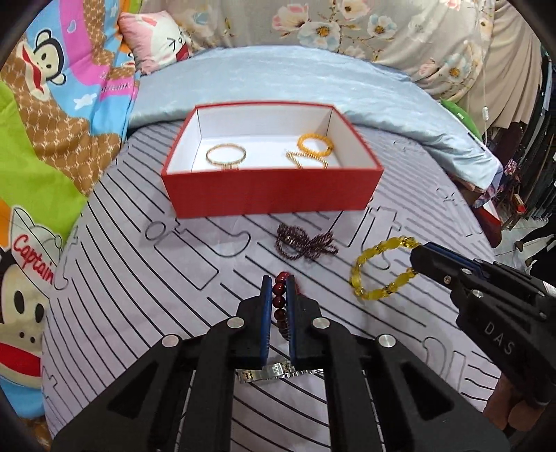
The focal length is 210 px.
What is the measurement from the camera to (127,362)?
0.420 ft

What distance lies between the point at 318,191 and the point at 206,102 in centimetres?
30.6

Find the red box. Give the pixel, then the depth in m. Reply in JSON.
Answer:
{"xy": [271, 190], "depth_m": 0.209}

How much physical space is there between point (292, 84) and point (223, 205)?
1.378ft

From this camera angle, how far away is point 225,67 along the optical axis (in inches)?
21.87

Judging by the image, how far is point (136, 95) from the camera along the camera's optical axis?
0.40 meters

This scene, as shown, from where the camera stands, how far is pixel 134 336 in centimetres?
14.5

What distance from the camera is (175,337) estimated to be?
67mm

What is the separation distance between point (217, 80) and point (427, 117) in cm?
64.0

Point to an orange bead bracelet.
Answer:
[315,143]

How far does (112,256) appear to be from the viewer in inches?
7.37

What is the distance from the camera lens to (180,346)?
0.07 meters

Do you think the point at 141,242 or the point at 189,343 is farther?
the point at 141,242

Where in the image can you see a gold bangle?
(226, 155)

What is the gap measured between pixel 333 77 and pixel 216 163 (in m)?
0.56

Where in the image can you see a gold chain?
[308,160]

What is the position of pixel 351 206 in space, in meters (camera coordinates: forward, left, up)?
(0.245, -0.088, 0.024)

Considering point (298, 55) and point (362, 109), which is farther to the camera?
point (298, 55)

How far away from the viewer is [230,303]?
0.18 meters

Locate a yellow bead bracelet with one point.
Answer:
(379,269)

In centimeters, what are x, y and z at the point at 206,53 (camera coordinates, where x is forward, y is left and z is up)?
(73.8, 34.6, 83.2)

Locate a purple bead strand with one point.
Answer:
(306,242)
